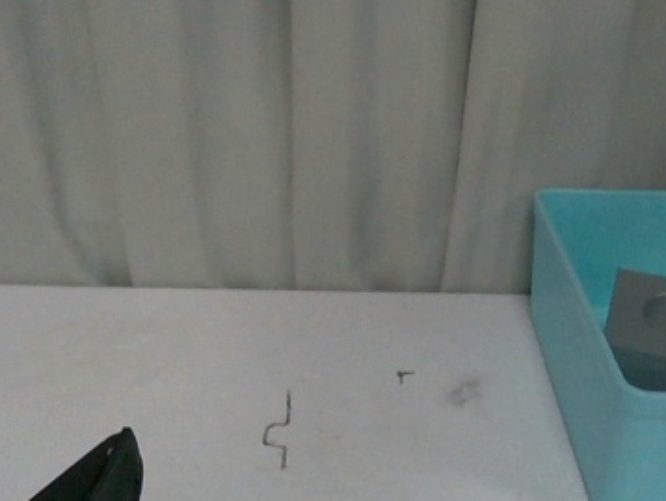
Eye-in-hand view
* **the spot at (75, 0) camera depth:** 49.5 cm.
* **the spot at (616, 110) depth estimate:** 51.6 cm.
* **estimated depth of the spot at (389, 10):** 47.9 cm.
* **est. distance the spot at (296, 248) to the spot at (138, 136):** 14.6 cm.
